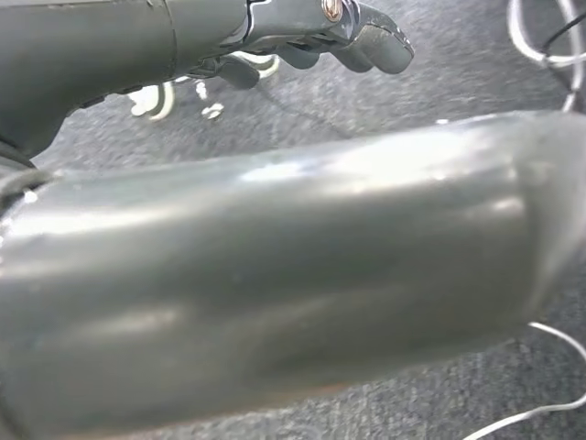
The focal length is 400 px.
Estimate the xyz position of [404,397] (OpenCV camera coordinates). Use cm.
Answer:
(16.4, 26.1, 57.3)

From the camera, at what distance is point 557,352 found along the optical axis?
0.561 metres

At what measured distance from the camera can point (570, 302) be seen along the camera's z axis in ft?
1.926

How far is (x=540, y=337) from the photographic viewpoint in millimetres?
572

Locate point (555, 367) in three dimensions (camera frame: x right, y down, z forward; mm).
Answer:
(384, 215, 553)

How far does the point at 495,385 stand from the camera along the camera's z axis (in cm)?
55.5

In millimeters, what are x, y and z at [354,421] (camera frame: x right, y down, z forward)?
(91, 294, 574)

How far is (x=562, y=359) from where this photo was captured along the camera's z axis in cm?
55.5

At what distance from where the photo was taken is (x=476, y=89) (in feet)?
2.716

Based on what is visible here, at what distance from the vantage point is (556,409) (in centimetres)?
53.0

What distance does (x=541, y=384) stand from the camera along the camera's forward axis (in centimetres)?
54.7

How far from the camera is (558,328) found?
57.5cm
